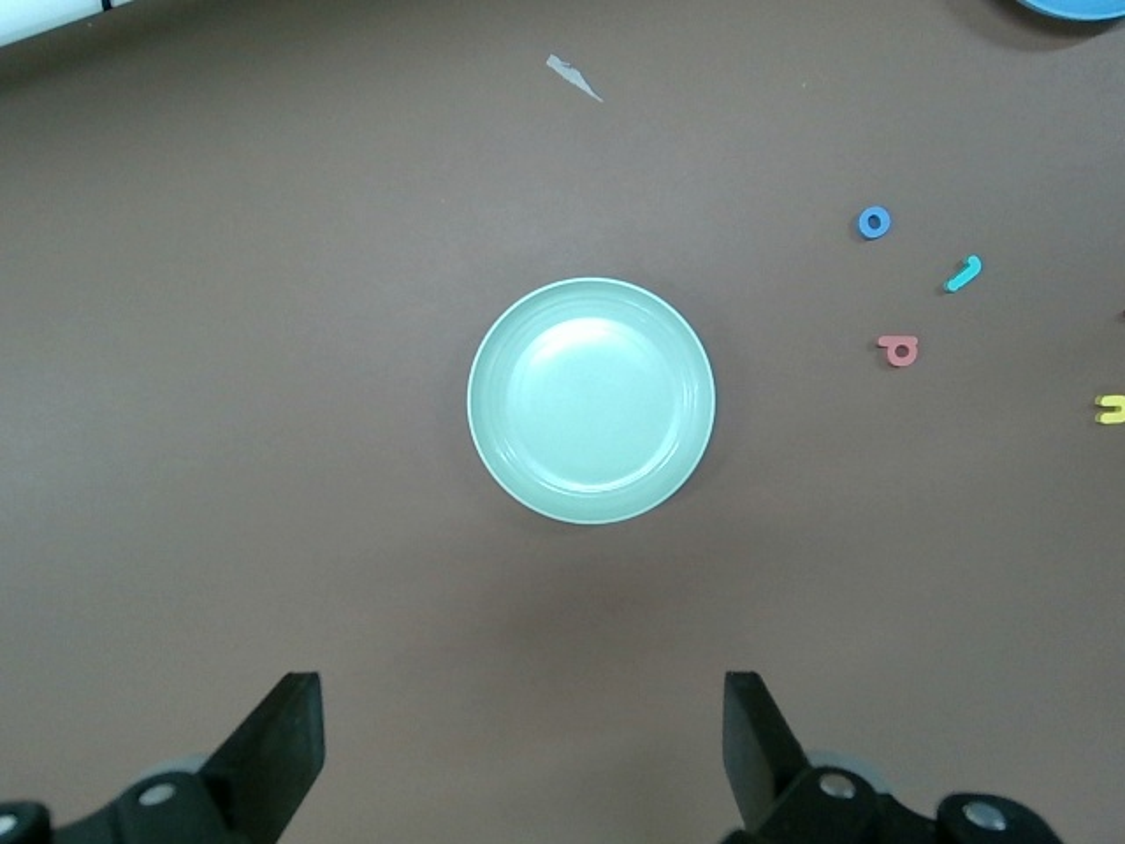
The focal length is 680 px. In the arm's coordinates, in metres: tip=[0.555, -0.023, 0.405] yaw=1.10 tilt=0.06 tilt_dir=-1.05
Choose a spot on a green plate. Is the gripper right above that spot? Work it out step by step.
Green plate: at (591, 400)
Spot straight below the gripper: (571, 438)
Error right in the picture ≈ 0.017 m
Error up in the picture ≈ 0.031 m
Picture right, in the arm's axes = (cos(yaw), sin(yaw)) = (cos(1.10), sin(1.10)) = (0.454, 0.891)
Picture up, in the arm's axes = (-sin(yaw), cos(yaw)) = (-0.891, 0.454)
Move = error right × picture right + error up × picture up = 0.017 × (0.454, 0.891) + 0.031 × (-0.891, 0.454) = (-0.020, 0.029) m
Target = tip + move = (0.555, -0.023) + (-0.020, 0.029) = (0.535, 0.006) m
Distance to move = √((-0.020)² + 0.029²) = 0.035 m
Lined up (within 0.02 m)? 0.035 ≥ 0.02, so no
